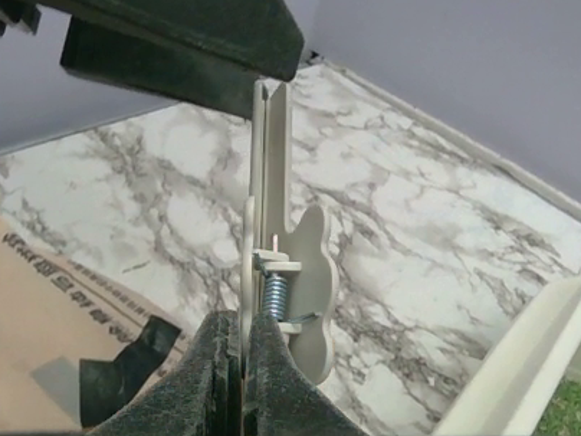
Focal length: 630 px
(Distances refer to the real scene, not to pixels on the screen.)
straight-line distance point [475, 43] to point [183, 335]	59 cm
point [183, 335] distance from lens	30 cm
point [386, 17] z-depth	85 cm
